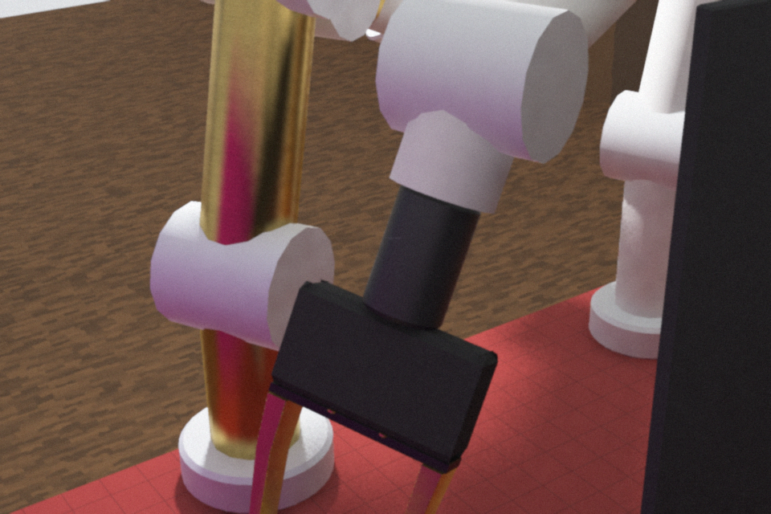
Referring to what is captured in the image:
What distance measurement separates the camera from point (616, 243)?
2.945 meters

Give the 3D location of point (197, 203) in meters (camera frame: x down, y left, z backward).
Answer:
(-0.040, 0.142, -0.870)

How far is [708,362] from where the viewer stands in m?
0.479

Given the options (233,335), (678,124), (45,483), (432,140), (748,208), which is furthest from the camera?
(45,483)

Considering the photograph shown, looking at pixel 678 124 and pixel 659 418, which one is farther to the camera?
pixel 678 124

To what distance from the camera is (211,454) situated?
0.903 m

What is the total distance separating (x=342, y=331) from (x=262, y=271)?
0.168 meters

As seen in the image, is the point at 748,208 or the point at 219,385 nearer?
the point at 748,208

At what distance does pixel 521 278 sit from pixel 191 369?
2.754ft

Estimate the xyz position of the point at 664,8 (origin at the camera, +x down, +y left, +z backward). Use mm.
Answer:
(-219, -246, -1012)

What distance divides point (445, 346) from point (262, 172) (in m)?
0.242

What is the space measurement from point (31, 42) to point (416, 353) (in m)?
4.374

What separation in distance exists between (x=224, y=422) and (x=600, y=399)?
34.7 cm

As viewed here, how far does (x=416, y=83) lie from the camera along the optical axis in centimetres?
61.1

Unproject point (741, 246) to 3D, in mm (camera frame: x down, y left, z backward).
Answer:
(-4, -143, -460)

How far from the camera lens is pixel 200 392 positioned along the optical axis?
2351mm

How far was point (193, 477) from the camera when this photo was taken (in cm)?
89.7

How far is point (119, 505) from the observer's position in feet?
2.966

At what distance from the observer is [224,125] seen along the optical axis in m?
0.808

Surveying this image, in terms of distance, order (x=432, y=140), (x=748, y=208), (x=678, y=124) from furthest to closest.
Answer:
1. (x=678, y=124)
2. (x=432, y=140)
3. (x=748, y=208)

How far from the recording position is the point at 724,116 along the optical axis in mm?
426

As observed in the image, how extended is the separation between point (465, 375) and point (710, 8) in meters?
0.279

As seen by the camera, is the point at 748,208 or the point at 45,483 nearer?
the point at 748,208
